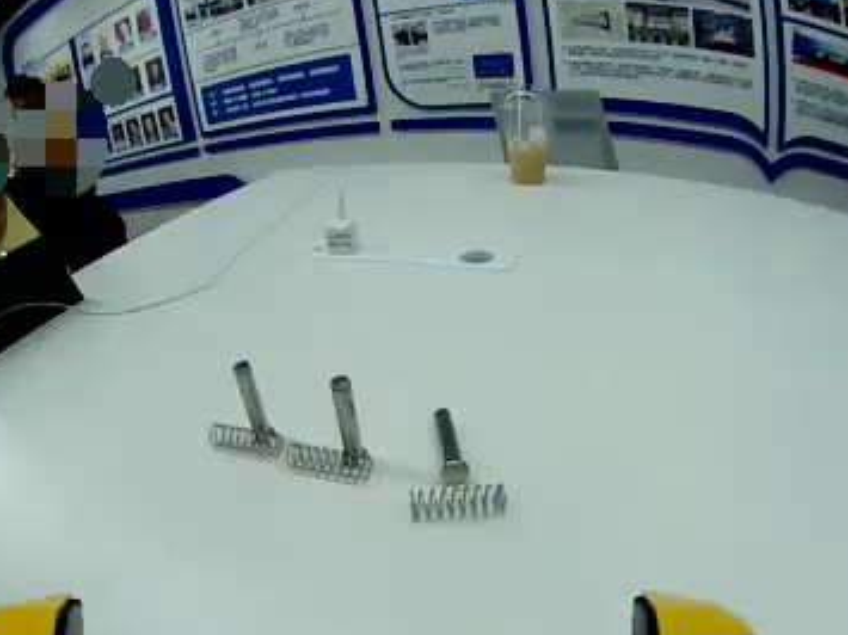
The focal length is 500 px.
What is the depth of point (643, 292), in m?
0.441
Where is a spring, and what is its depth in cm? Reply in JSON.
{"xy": [433, 504], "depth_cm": 26.2}
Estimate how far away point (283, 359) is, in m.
0.426
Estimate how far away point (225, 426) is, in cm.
34.6
